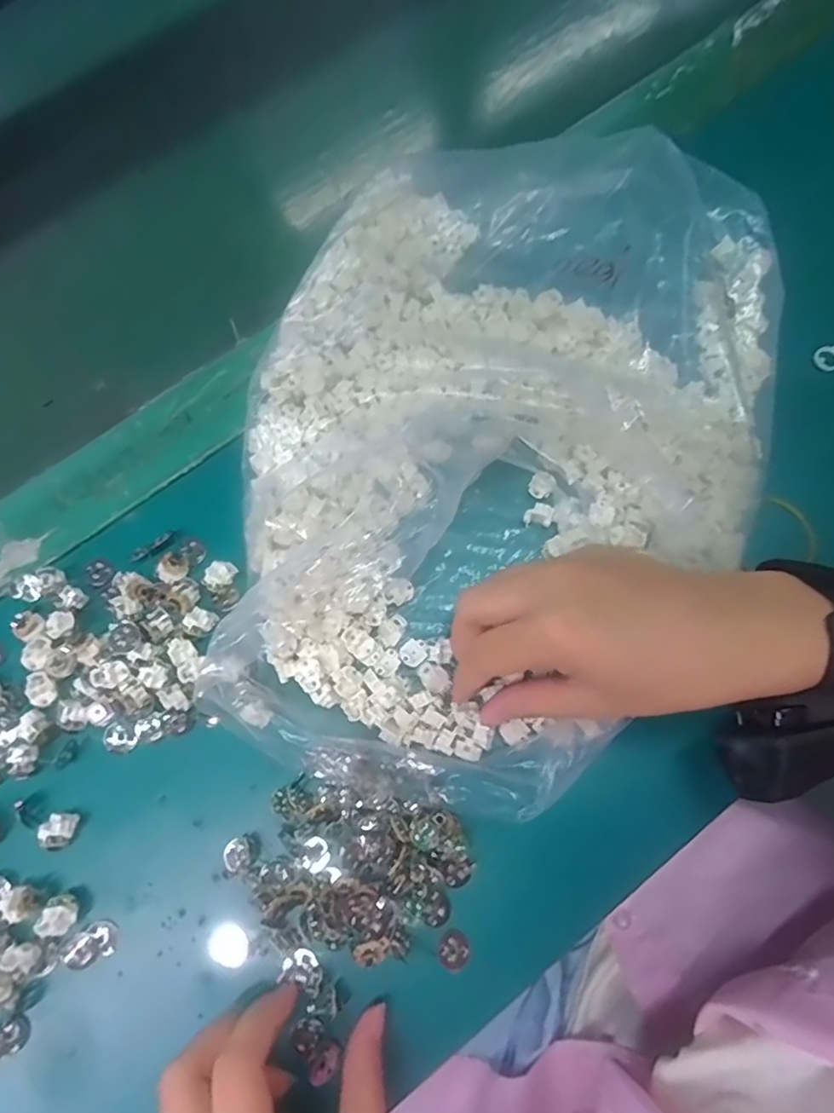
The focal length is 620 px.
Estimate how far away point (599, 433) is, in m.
0.27
